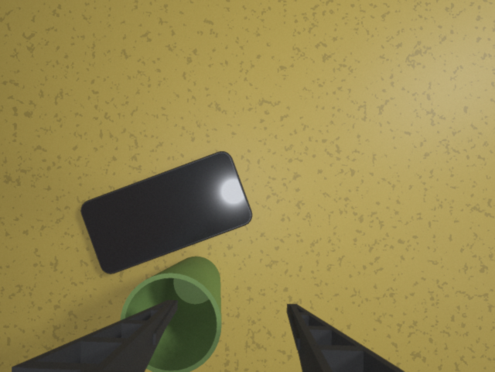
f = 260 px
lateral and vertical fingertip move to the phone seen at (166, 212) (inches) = 2.6 left, then 1.8 up
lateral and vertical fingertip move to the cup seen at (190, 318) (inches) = 1.6 left, then 1.7 down
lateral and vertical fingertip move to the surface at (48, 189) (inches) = 7.2 left, then 2.6 up
